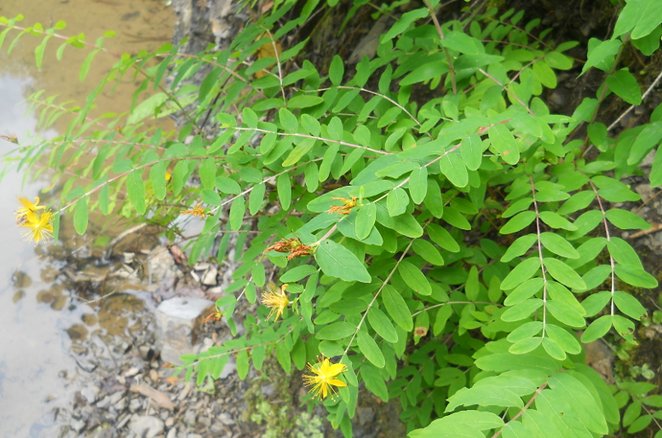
1. To grasp the yellow flower at <324, 377>, what opening width is needed?
26 millimeters
2. To grasp the small leaf at <340, 262>, what opening width is needed?
17 millimeters
3. To grasp the dried flower at <290, 248>, what opening width is needed?
12 millimeters
4. Give an estimate of the overall length of the small leaf at <340, 262>.
34 millimeters
5. The dried flower at <290, 248>: how long?
27 millimeters
